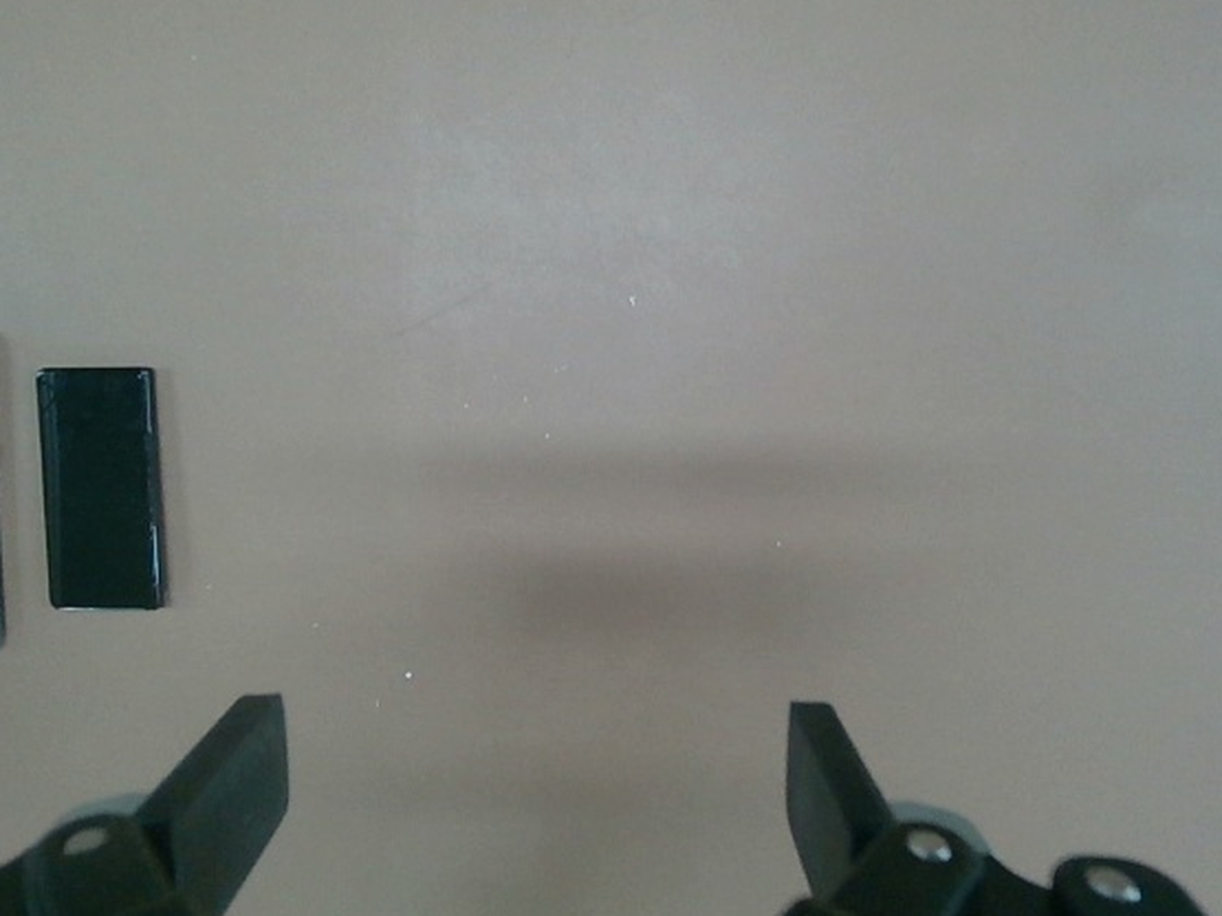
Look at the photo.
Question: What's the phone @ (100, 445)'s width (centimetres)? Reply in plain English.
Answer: Width-wise, the phone @ (100, 445) comes in at 8 cm.

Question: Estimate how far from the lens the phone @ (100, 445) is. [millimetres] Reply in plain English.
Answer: The range from the camera to the phone @ (100, 445) is 542 mm.

